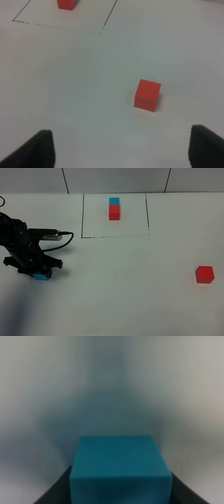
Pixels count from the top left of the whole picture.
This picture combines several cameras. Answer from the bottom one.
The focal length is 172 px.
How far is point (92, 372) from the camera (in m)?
0.09
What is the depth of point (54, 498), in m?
0.07
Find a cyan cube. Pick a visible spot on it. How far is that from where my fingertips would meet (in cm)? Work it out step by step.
Where the fingertips would meet: at (122, 474), depth ≈ 10.2 cm
Cyan cube: at (121, 469), depth ≈ 8.1 cm
Forward = object depth - fingertip depth = 8.1 - 10.2 = -2.1 cm
Right of the fingertips ≈ -0.2 cm
Down from the fingertips ≈ -1.0 cm
Distance = √(forward² + right² + down²) = √((-2.1)² + (-0.2)² + (-1.0)²) = 2.3 cm
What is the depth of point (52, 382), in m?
0.10
